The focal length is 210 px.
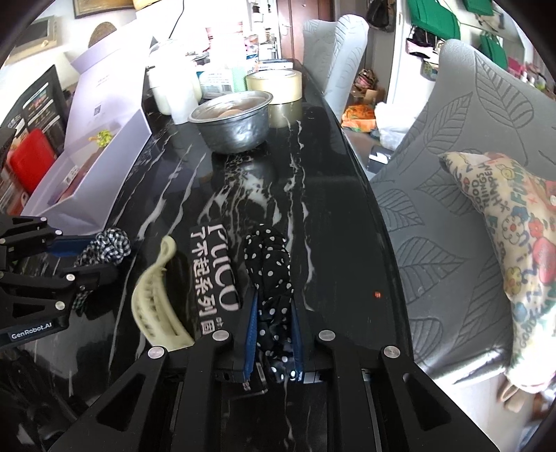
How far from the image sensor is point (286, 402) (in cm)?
9.5

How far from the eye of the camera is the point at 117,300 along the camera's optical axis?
5.38 inches

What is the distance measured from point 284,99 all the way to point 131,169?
0.271m

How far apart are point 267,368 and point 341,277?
0.247ft

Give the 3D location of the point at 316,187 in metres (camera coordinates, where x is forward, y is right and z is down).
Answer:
(0.189, 0.039, -0.046)

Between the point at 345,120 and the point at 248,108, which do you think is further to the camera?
the point at 345,120

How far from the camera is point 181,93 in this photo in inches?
10.68

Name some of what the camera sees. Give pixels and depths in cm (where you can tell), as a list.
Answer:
- printed cushion [514,243]
- black polka-dot scrunchie [271,274]: 11.4 cm

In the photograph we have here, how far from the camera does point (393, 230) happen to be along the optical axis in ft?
1.017

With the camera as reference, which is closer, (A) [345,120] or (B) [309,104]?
(B) [309,104]

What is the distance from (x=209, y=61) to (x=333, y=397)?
1.765 ft

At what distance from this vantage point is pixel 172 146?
0.863 ft

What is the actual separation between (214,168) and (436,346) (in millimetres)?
347

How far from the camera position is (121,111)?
25.6 cm

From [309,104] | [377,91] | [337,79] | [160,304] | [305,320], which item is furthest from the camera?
[377,91]

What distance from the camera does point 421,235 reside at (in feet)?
0.838

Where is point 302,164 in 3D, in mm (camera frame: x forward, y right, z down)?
(210, 30, -75)

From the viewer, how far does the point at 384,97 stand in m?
1.411
